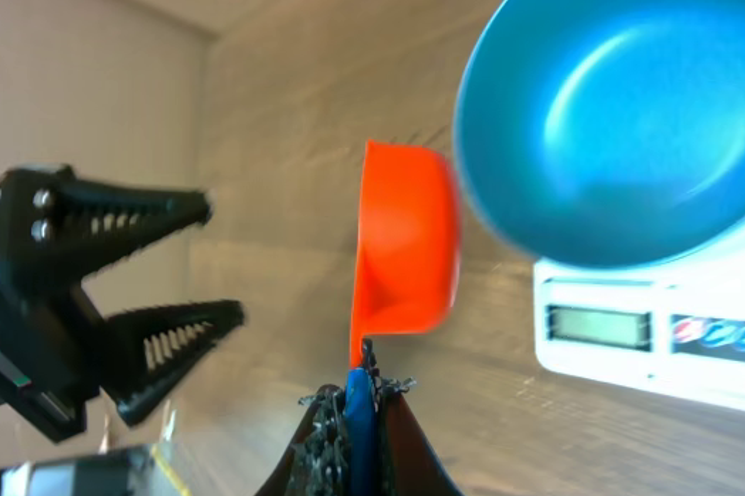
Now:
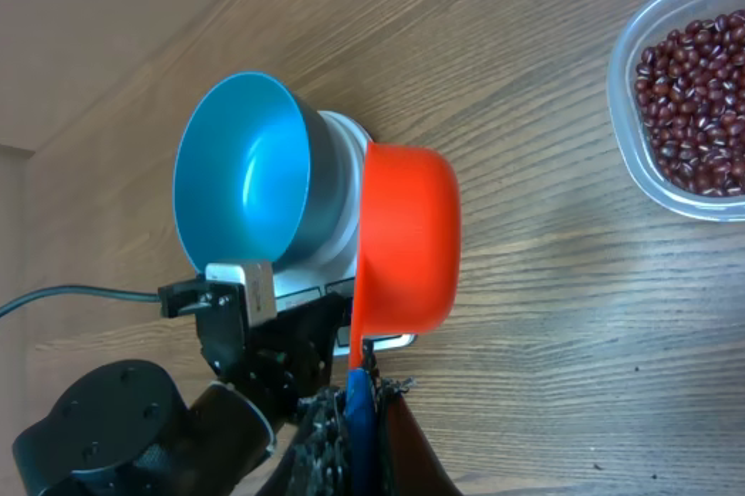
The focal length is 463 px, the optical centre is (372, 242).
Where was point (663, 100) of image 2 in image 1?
out of view
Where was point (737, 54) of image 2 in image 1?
out of view
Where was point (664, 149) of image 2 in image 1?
out of view
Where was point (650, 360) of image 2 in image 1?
out of view
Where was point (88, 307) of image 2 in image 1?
[261, 217]
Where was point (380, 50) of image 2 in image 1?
out of view
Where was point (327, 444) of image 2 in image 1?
on the gripper
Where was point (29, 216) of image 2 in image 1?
[207, 105]
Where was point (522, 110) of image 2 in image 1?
out of view
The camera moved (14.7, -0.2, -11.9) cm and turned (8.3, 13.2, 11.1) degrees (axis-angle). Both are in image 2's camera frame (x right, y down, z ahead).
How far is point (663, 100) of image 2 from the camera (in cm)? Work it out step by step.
Same point in image 1: out of view, so can't triangulate
Depth ≈ 23.6 cm
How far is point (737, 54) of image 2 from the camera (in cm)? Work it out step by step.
Same point in image 1: out of view, so can't triangulate
Depth ≈ 22.9 cm
